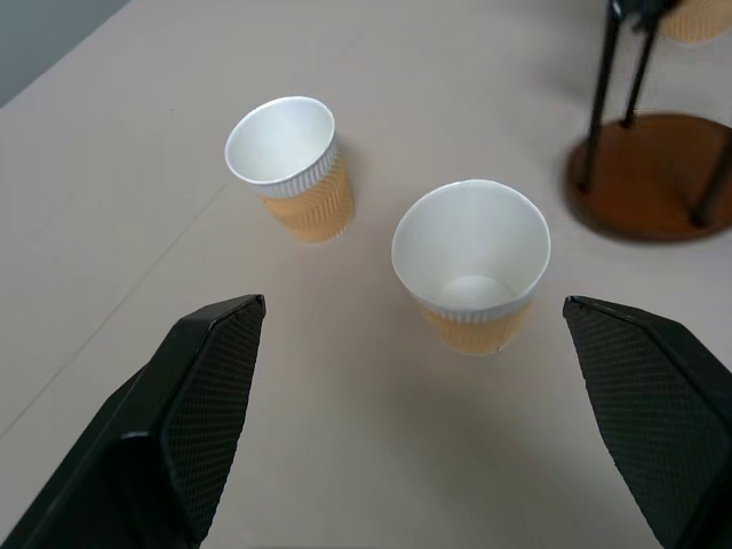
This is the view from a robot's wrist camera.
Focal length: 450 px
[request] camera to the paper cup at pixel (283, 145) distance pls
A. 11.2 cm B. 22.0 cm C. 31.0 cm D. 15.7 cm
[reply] C.
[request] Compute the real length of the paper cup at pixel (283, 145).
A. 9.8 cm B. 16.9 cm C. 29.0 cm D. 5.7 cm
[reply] A.
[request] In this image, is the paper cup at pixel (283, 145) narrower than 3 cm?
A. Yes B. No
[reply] B.
